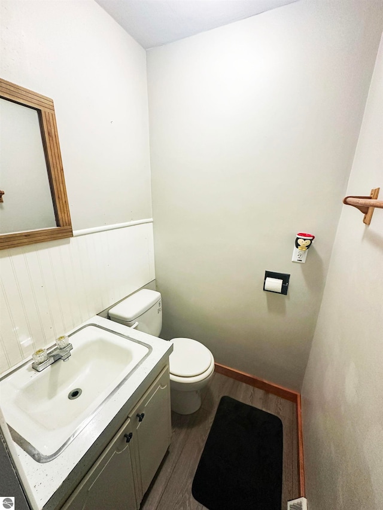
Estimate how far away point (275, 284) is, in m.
1.361
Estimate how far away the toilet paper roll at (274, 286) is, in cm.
134.9
